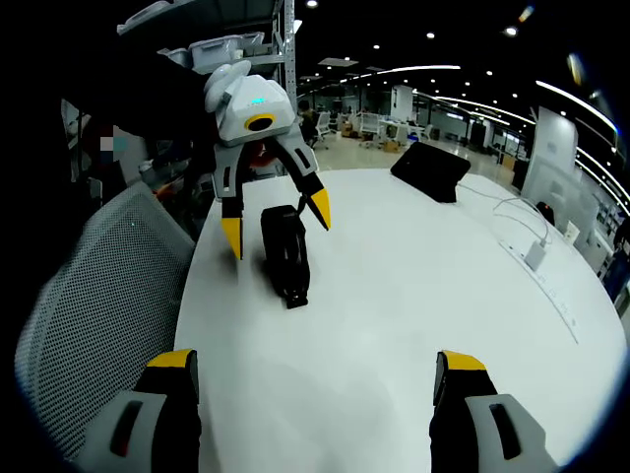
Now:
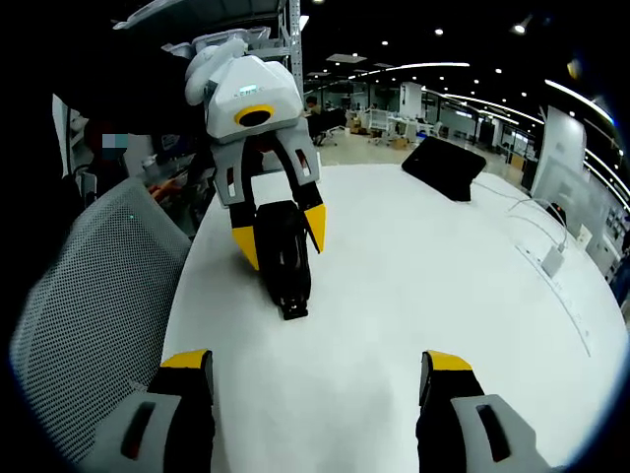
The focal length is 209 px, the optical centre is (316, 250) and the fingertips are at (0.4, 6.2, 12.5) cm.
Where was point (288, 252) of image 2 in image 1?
[291, 248]
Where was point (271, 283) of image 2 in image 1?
[274, 276]
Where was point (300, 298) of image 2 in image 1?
[301, 288]
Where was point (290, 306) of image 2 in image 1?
[293, 296]
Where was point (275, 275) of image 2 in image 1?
[278, 268]
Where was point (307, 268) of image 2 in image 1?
[307, 264]
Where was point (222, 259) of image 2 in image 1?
[227, 257]
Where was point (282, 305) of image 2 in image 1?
[285, 296]
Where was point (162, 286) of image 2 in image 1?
[168, 284]
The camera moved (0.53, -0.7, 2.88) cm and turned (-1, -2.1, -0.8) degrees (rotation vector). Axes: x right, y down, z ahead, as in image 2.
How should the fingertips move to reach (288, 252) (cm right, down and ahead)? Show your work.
Match in image 1: (291, 248)
Lens distortion: too large to triangulate
Depth by eye ≈ 18.2 cm
Right of the camera = (x − centre x) × depth / focal length = (288 − 316) × 18.2 / 209 = -2.4 cm
Down from the camera = (y − centre y) × depth / focal length = (252 − 250) × 18.2 / 209 = 0.2 cm
From the fingertips = (right, down, depth) − fingertips = (-2.4, 0.2, 18.2) − (0.4, 6.2, 12.5) = (-2.8, -6.0, 5.7) cm
Between the fingers? no
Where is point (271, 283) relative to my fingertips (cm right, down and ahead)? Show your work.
Match in image 1: (274, 276)
Lens distortion: small
Corrected for the turn = (274, 276) rotated by (1, 2.1, 0.8) degrees = (282, 272)
Disparity in x = 282 − 271 = 11 px
Pixels from centre = 282 − 316 = -34 px
Depth = (focal length × move right − pixels from centre × move ahead) / disparity = (209 × 0.53 − (-34) × 2.88) / 11 = (110.77 − (-97.92)) / 11 = 208.69 / 11 = 19.0 cm
Right of the camera = (x − centre x) × depth / focal length = (271 − 316) × 19.0 / 209 = -4.1 cm
Down from the camera = (y − centre y) × depth / focal length = (283 − 250) × 19.0 / 209 = 3.0 cm
From the fingertips = (right, down, depth) − fingertips = (-4.1, 3.0, 19.0) − (0.4, 6.2, 12.5) = (-4.5, -3.2, 6.5) cm
Between the fingers? no
